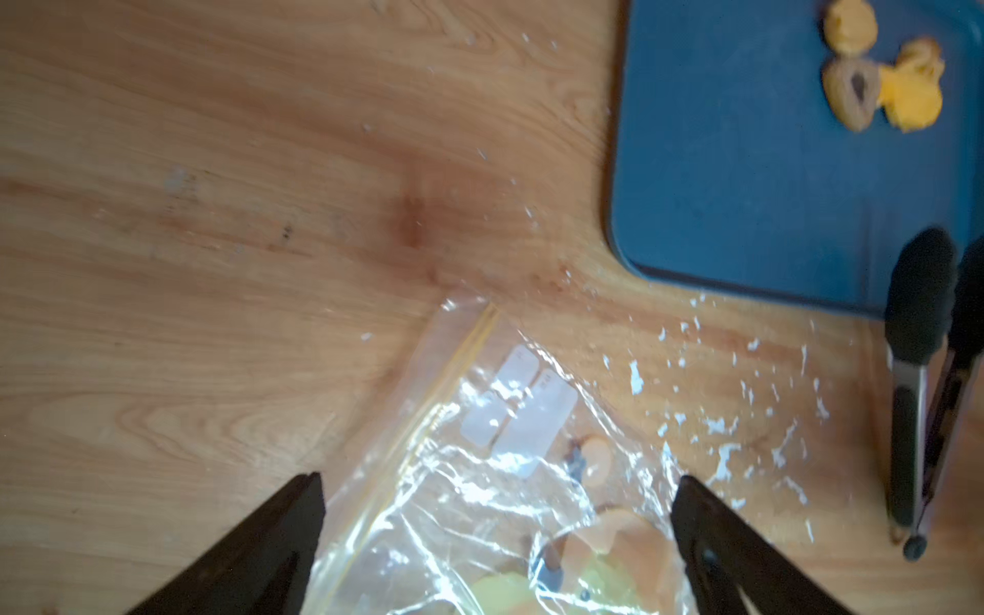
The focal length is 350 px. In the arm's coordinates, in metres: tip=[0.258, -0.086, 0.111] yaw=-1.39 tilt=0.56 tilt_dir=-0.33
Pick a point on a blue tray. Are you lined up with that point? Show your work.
Blue tray: pixel (746, 160)
Going straight down, the gripper lands at: (447, 398)
Gap right in the image ≈ 0.203 m
Gap up in the image ≈ 0.139 m
Image right, in the arm's axes = (cos(yaw), sin(yaw)) = (cos(-1.39), sin(-1.39)) = (0.180, -0.984)
Image up, in the arm's axes = (-sin(yaw), cos(yaw)) = (0.984, 0.180)
Move = gap right × image right + gap up × image up = 0.203 × (0.180, -0.984) + 0.139 × (0.984, 0.180) = (0.173, -0.175) m
Goal = tip + move = (0.258, -0.086) + (0.173, -0.175) = (0.431, -0.261) m
Distance to move = √(0.173² + (-0.175)²) = 0.246 m
Lined up (within 0.02 m)? 0.246 ≥ 0.02, so no
